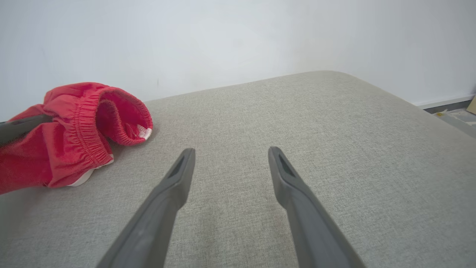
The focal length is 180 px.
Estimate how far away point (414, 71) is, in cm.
62.6
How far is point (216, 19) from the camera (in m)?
0.48
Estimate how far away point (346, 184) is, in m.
0.17
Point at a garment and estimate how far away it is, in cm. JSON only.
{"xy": [70, 130], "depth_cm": 17.4}
